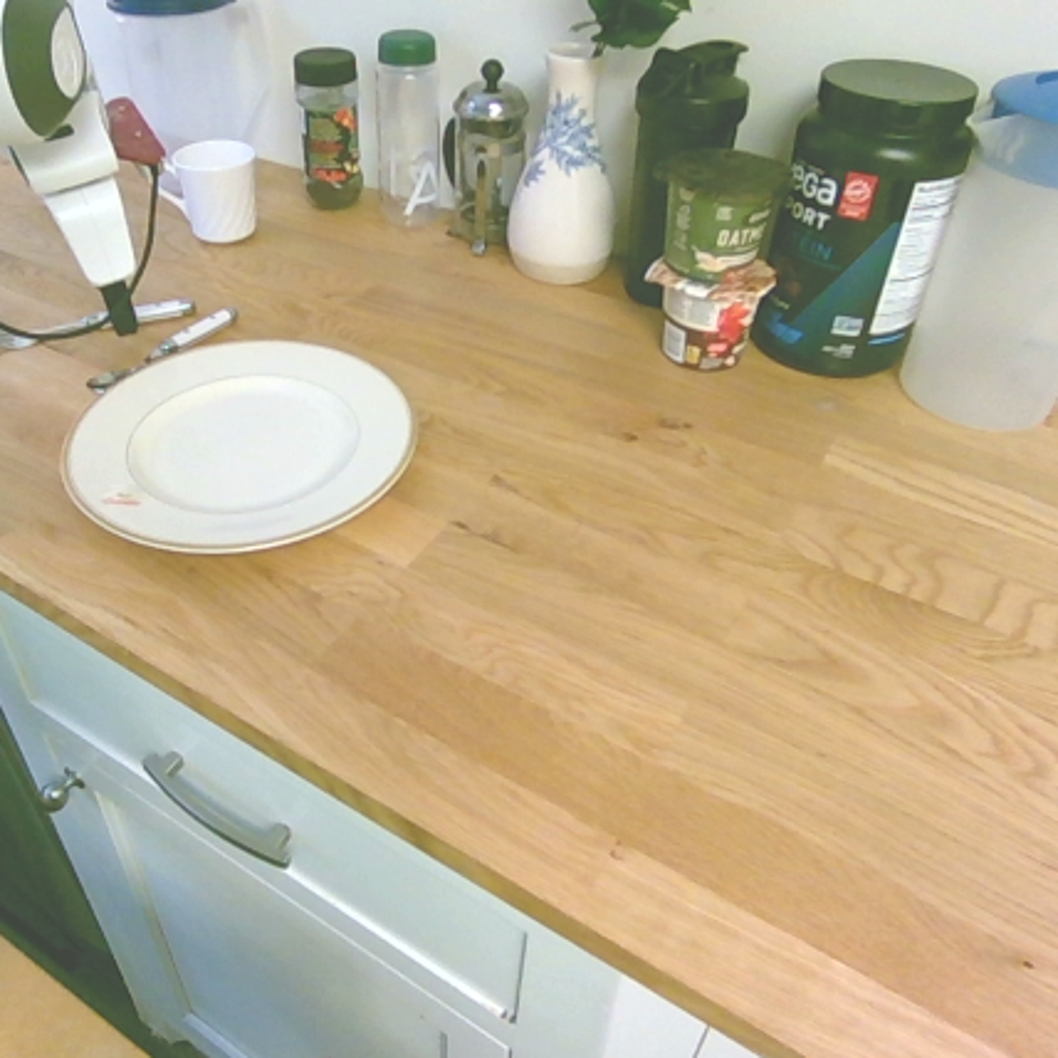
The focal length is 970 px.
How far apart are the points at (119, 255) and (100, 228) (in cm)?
2.6
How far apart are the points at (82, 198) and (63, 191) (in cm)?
1.4
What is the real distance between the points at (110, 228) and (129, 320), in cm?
13.1
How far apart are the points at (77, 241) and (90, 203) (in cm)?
2.8
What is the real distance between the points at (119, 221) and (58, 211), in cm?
4.2
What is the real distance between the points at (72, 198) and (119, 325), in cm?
15.3
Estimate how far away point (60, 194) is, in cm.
69.0
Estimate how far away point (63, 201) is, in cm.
68.9
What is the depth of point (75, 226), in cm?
69.6
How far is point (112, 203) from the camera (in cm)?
70.0
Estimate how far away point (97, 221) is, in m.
0.70
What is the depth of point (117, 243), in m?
0.72
